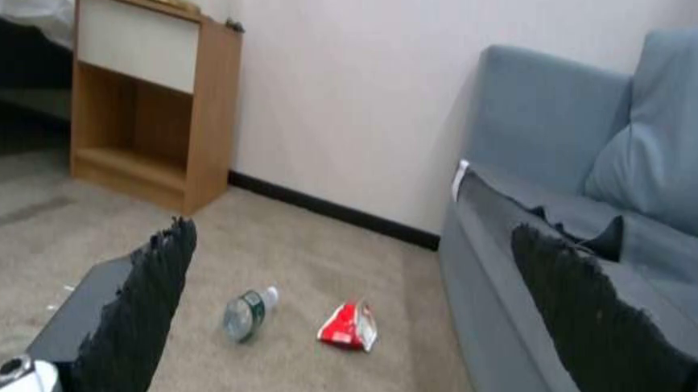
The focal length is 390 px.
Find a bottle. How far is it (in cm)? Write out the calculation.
Position in the image: (247, 315)
Edges: (234, 298), (263, 321)
Size in the image = √((263 - 234)² + (321 - 298)²) = 37 px
Real size ≈ 7.0 cm
Depth = focal length · real size / size in the image = 390 · 7.0 / 37 = 73.8 cm
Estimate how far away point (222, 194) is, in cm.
144.4
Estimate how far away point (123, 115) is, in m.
1.399
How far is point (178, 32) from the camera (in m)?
1.093
